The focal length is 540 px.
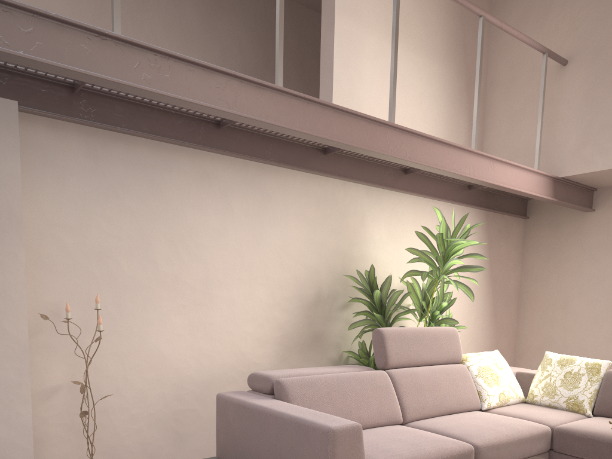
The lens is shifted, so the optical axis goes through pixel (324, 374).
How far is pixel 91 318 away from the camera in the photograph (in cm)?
313

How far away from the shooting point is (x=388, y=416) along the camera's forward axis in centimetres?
316

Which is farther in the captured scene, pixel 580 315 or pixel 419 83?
pixel 580 315

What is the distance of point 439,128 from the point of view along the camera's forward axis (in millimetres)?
4906

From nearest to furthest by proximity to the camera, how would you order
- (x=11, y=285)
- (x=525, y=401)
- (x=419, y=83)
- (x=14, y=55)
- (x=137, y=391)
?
1. (x=14, y=55)
2. (x=11, y=285)
3. (x=137, y=391)
4. (x=525, y=401)
5. (x=419, y=83)

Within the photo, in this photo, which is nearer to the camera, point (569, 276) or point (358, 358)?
point (358, 358)

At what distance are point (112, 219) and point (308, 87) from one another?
3811mm

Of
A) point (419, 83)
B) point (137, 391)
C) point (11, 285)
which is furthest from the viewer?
point (419, 83)

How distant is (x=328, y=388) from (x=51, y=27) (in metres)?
2.03

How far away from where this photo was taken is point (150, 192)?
3258 millimetres

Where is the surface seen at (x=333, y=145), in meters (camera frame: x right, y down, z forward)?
(0.05, -1.37, 3.24)

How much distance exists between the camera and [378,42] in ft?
14.3

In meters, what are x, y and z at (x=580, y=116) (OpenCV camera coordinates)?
(2.16, -2.18, 4.58)

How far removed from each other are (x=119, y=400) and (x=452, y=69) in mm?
4119

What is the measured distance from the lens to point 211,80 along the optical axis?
2682mm

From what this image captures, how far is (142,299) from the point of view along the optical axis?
331cm

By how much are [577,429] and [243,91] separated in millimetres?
2682

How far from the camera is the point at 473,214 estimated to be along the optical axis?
5.21 metres

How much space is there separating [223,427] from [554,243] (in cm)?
422

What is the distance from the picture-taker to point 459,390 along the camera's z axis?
3625 millimetres

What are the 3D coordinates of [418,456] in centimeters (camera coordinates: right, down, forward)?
(45, 40, 260)

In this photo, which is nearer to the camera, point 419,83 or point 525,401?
point 525,401

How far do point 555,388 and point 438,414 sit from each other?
100 centimetres
